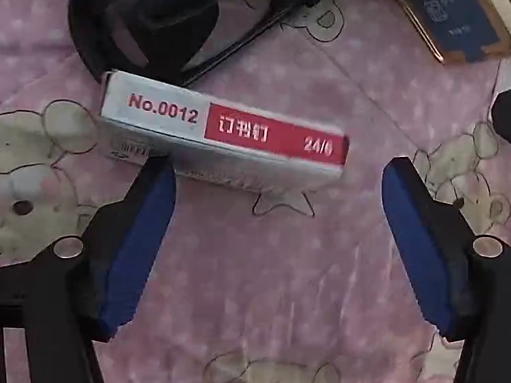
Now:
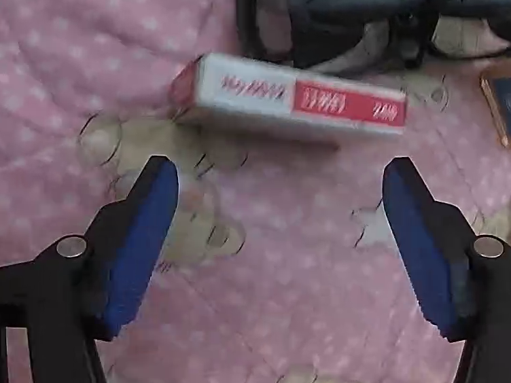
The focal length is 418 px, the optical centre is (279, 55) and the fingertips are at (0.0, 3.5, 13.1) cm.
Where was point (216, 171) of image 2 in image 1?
[70, 157]
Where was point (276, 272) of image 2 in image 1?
[162, 254]
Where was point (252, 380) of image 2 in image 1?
[176, 370]
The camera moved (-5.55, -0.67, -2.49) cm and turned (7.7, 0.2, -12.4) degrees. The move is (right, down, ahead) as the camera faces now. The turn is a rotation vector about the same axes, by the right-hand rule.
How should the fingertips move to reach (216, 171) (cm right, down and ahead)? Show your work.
Same point in image 1: (70, 157)
Lens distortion: too large to triangulate
Depth by eye ≈ 14.2 cm
Right of the camera ≈ -2.2 cm
Down from the camera ≈ 4.1 cm
Offset = (right, down, depth) − fingertips = (-2.2, 4.1, 14.2) − (0.0, 3.5, 13.1) = (-2.2, 0.6, 1.1) cm
Between the fingers? maybe
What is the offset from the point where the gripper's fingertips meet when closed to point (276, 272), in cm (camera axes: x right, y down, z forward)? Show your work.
Same point in image 1: (162, 254)
Lens distortion: too large to triangulate
Depth by eye ≈ 14.2 cm
Right of the camera ≈ -0.1 cm
Down from the camera ≈ 8.2 cm
Offset = (right, down, depth) − fingertips = (-0.1, 8.2, 14.2) − (0.0, 3.5, 13.1) = (-0.1, 4.7, 1.1) cm
Between the fingers? no
